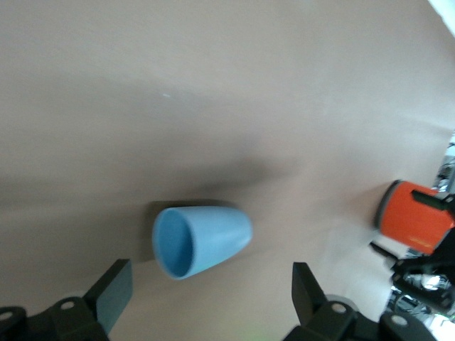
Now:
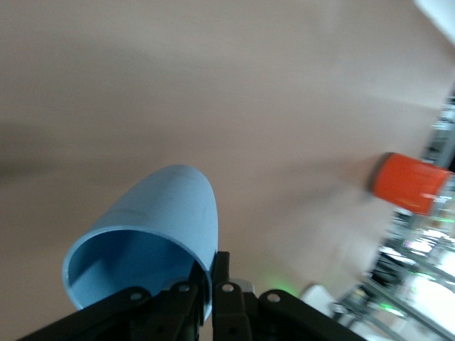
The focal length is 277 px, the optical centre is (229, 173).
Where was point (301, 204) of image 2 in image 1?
[283, 254]
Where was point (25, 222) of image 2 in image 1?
out of view
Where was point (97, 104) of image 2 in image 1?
out of view
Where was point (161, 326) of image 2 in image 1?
on the gripper
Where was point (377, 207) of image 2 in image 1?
[385, 247]
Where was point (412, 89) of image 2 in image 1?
[421, 104]
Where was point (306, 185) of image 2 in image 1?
[288, 227]
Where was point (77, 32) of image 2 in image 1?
out of view
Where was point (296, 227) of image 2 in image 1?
[277, 285]
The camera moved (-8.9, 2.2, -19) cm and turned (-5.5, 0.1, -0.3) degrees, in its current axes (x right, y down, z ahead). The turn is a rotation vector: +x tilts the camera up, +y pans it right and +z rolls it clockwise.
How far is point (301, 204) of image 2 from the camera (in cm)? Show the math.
Same point in image 1: (283, 254)
Lens distortion: small
With the camera's turn undone = (283, 254) rotated by (5.5, -0.1, 0.3) degrees = (281, 226)
Parallax in y = 226 − 204 = 22 px
Pixels from centre = 226 − 173 = 53 px
Depth = (focal length × move down − pixels from centre × move ahead) ÷ parallax = (277 × 2.2 − 53 × (-19)) ÷ 22 = (609.4 − (-1007)) ÷ 22 = 1616.4 ÷ 22 = 73.5 cm
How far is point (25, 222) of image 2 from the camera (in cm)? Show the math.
Same point in image 1: out of view, so can't triangulate
Depth ≈ 32.4 cm
